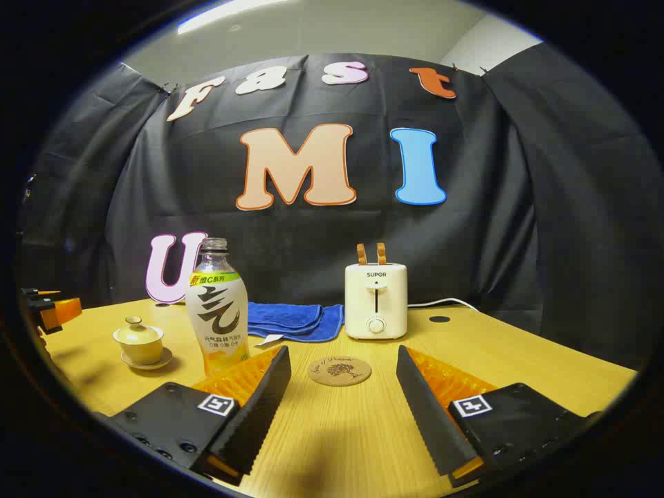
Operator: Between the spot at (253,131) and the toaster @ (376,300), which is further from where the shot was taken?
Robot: That would be the spot at (253,131).
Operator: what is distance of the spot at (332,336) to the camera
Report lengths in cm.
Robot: Around 43.2 cm.
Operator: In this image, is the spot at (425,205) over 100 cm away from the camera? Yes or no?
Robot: No
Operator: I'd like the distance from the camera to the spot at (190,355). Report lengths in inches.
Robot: About 11.3 in.
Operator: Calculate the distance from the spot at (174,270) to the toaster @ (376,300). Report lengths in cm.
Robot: Approximately 80.0 cm.
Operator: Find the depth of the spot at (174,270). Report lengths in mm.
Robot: 738 mm from the camera.
